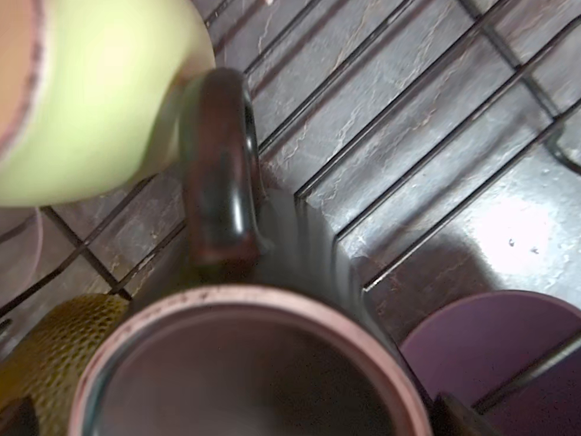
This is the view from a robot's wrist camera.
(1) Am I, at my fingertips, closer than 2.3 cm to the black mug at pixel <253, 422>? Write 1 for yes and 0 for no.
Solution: 1
